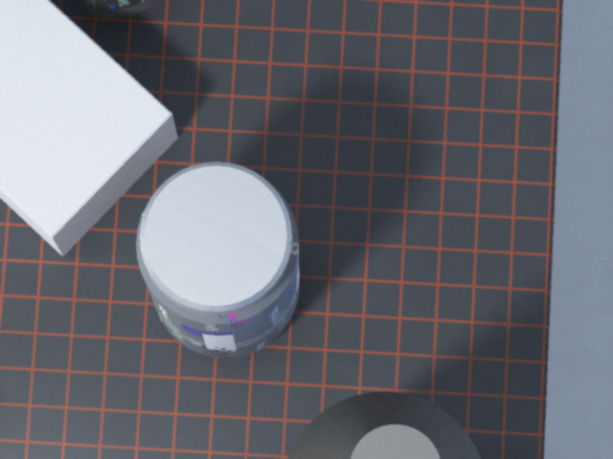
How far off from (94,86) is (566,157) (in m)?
0.77

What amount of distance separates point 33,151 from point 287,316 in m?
0.13

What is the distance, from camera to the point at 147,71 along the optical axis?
1160mm

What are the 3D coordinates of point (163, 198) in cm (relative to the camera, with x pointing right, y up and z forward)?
(-5.6, 1.2, 100.9)

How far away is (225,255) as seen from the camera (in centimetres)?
100.5

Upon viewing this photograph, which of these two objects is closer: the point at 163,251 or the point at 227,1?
the point at 163,251

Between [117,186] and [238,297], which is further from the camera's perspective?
[117,186]

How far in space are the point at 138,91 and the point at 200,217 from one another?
0.378 ft

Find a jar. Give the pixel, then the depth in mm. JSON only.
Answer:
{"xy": [220, 258], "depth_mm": 1005}

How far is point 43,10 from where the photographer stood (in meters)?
1.11

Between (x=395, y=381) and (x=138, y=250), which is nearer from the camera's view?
(x=138, y=250)

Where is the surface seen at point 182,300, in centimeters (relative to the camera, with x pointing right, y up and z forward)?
(-4.8, -2.8, 100.3)

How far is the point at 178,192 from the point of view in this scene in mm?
1010

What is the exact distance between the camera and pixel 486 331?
3.742ft

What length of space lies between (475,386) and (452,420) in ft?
0.63

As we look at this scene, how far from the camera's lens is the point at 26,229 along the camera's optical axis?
1148 mm

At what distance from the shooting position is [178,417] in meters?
1.13

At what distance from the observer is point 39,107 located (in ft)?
3.62
